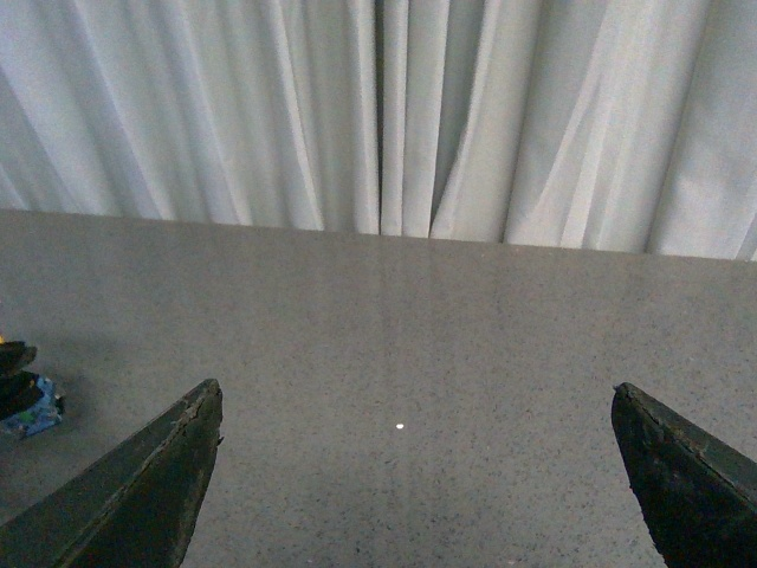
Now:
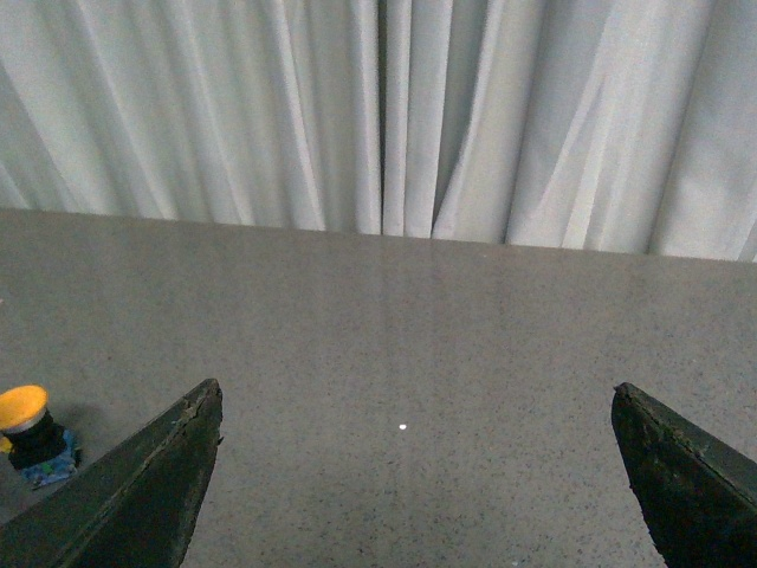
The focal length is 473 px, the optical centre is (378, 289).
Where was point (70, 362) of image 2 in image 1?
[68, 363]
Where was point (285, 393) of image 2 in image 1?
[282, 393]
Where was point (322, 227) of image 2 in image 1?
[320, 227]
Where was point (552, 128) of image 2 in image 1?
[550, 127]
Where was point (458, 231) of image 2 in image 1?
[456, 230]
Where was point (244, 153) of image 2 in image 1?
[242, 153]
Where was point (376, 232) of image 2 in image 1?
[374, 232]
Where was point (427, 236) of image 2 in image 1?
[425, 235]
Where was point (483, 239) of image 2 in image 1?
[481, 238]
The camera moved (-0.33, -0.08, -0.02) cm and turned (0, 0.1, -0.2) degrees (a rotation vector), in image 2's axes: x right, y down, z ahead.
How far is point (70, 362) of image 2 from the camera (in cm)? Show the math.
In image 1: (68, 363)
Lens distortion: small
Corrected for the turn = (68, 363) rotated by (0, -0.1, 0.2) degrees = (67, 362)
Disparity in x = 67 − 70 = -3 px, too small to triangulate
Estimated depth ≈ 46.7 cm
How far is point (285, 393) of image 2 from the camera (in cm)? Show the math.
In image 1: (282, 393)
Lens distortion: small
Corrected for the turn = (282, 393) rotated by (0, -0.1, 0.2) degrees = (281, 393)
Disparity in x = 281 − 285 = -4 px, too small to triangulate
Estimated depth ≈ 42.3 cm
